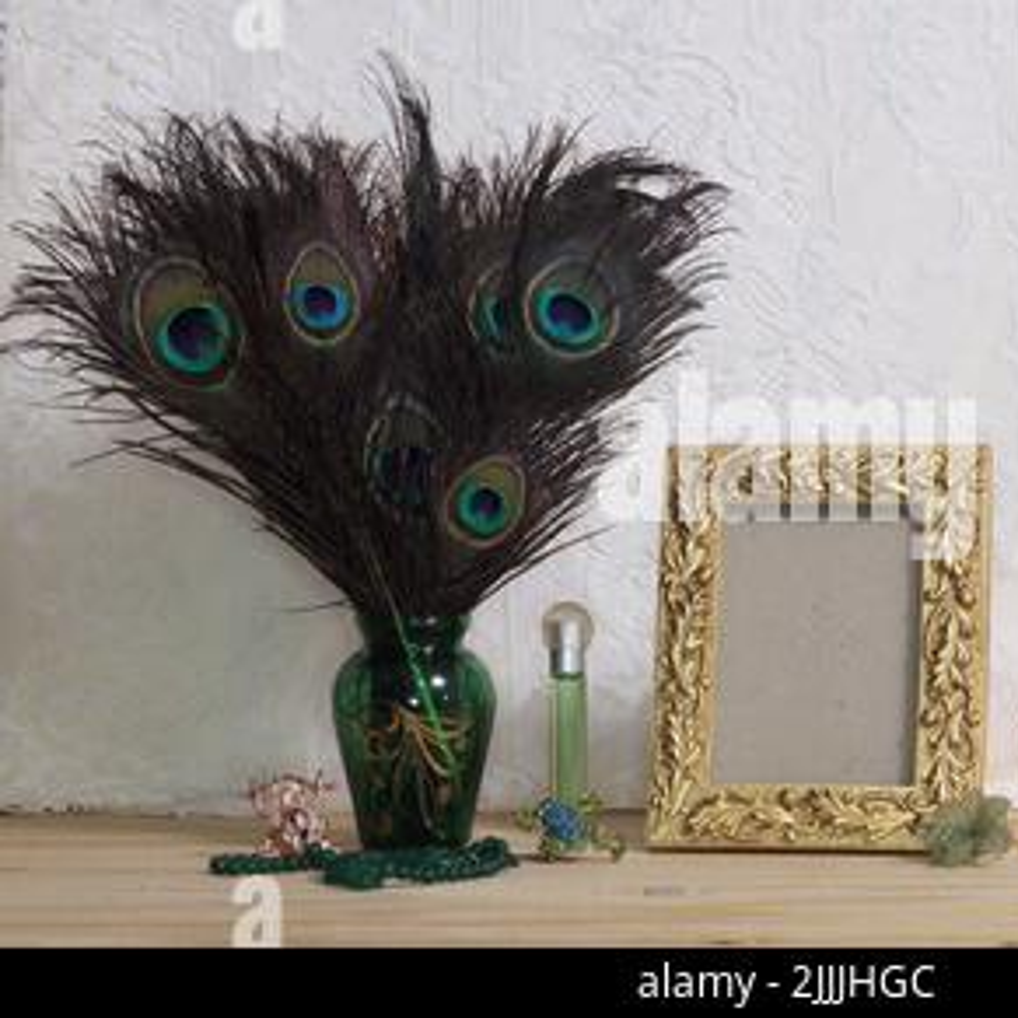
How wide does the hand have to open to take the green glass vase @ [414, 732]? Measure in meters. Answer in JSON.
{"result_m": 0.08}
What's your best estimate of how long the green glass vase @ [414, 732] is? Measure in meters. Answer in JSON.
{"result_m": 0.11}
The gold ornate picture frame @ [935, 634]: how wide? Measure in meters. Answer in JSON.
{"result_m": 0.18}
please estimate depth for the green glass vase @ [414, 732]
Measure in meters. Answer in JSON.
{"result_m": 1.55}
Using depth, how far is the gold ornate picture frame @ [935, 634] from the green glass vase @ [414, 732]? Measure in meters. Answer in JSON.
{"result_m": 0.28}
